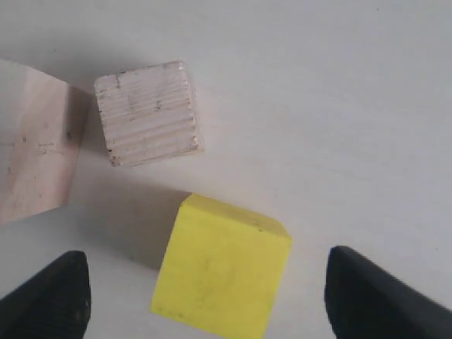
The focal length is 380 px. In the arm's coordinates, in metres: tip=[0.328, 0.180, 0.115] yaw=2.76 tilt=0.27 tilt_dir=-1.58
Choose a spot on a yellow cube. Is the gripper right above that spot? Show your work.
Yellow cube: pixel (227, 251)
Going straight down, the gripper lands at: (218, 220)
Gap right in the picture ≈ 0.005 m
Gap up in the picture ≈ -0.016 m
Picture right, in the arm's axes = (cos(yaw), sin(yaw)) = (cos(2.76), sin(2.76)) = (-0.928, 0.372)
Picture up, in the arm's axes = (-sin(yaw), cos(yaw)) = (-0.372, -0.928)
Move = gap right * picture right + gap up * picture up = 0.005 * (-0.928, 0.372) + (-0.016) * (-0.372, -0.928) = (0.001, 0.017) m
New position = tip + move = (0.328, 0.180) + (0.001, 0.017) = (0.329, 0.197) m
Length of the move = sqrt(0.001^2 + 0.017^2) = 0.017 m
Lined up (within 0.02 m)? 0.017 < 0.02, so yes
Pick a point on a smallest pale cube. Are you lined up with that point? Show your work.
Smallest pale cube: pixel (146, 104)
Going straight down, the gripper lands at: (218, 220)
Gap right in the picture ≈ -0.041 m
Gap up in the picture ≈ 0.058 m
Picture right, in the arm's axes = (cos(yaw), sin(yaw)) = (cos(2.76), sin(2.76)) = (-0.928, 0.372)
Picture up, in the arm's axes = (-sin(yaw), cos(yaw)) = (-0.372, -0.928)
Move = gap right * picture right + gap up * picture up = -0.041 * (-0.928, 0.372) + 0.058 * (-0.372, -0.928) = (0.016, -0.069) m
New position = tip + move = (0.328, 0.180) + (0.016, -0.069) = (0.344, 0.111) m
Length of the move = sqrt(0.016^2 + (-0.069)^2) = 0.071 m
Lined up (within 0.02 m)? 0.071 >= 0.02, so no
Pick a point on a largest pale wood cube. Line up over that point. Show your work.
Largest pale wood cube: pixel (21, 119)
Going straight down, the gripper lands at: (218, 220)
Gap right in the picture ≈ -0.095 m
Gap up in the picture ≈ 0.048 m
Picture right, in the arm's axes = (cos(yaw), sin(yaw)) = (cos(2.76), sin(2.76)) = (-0.928, 0.372)
Picture up, in the arm's axes = (-sin(yaw), cos(yaw)) = (-0.372, -0.928)
Move = gap right * picture right + gap up * picture up = -0.095 * (-0.928, 0.372) + 0.048 * (-0.372, -0.928) = (0.070, -0.080) m
New position = tip + move = (0.328, 0.180) + (0.070, -0.080) = (0.398, 0.100) m
Length of the move = sqrt(0.070^2 + (-0.080)^2) = 0.106 m
Lined up before the move (within 0.02 m)? 0.106 >= 0.02, so no
